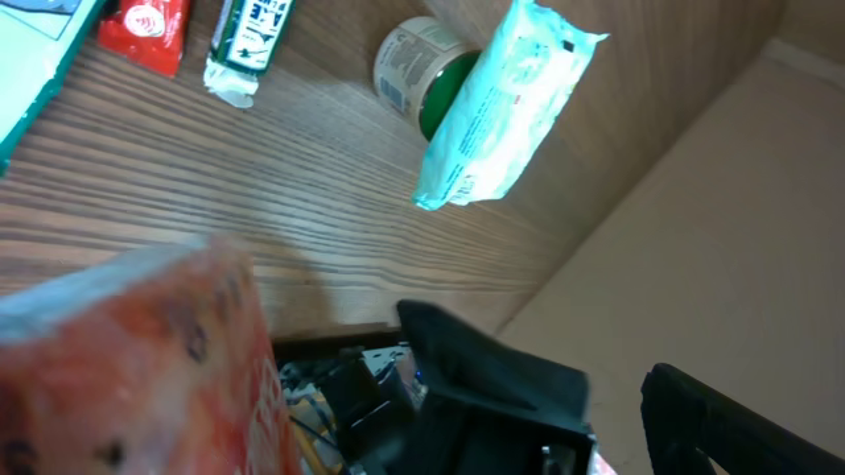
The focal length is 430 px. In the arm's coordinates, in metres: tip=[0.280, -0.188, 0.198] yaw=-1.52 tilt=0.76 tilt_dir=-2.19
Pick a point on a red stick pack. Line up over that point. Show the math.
Red stick pack: pixel (141, 32)
Going straight down, the gripper lands at: (167, 42)
Offset right in the image ≈ -0.008 m
Offset up in the image ≈ 0.006 m
Image right, in the arm's axes = (cos(yaw), sin(yaw)) = (cos(-1.52), sin(-1.52)) = (0.051, -0.999)
Image up, in the arm's axes = (-sin(yaw), cos(yaw)) = (0.999, 0.051)
Move = offset right * image right + offset up * image up = -0.008 * (0.051, -0.999) + 0.006 * (0.999, 0.051) = (0.006, 0.008) m
Target = tip + move = (0.280, -0.188) + (0.006, 0.008) = (0.286, -0.180) m
Length of the move = sqrt(0.006^2 + 0.008^2) = 0.010 m
Lined up to begin with (within 0.02 m)? 0.010 < 0.02, so yes
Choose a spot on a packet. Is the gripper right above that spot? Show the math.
Packet: pixel (535, 58)
Going straight down, the gripper lands at: (167, 42)
Offset right in the image ≈ 0.146 m
Offset up in the image ≈ -0.013 m
Image right, in the arm's axes = (cos(yaw), sin(yaw)) = (cos(-1.52), sin(-1.52)) = (0.051, -0.999)
Image up, in the arm's axes = (-sin(yaw), cos(yaw)) = (0.999, 0.051)
Move = offset right * image right + offset up * image up = 0.146 * (0.051, -0.999) + (-0.013) * (0.999, 0.051) = (-0.006, -0.147) m
Target = tip + move = (0.280, -0.188) + (-0.006, -0.147) = (0.274, -0.335) m
Length of the move = sqrt((-0.006)^2 + (-0.147)^2) = 0.147 m
Lined up (within 0.02 m)? 0.147 >= 0.02, so no
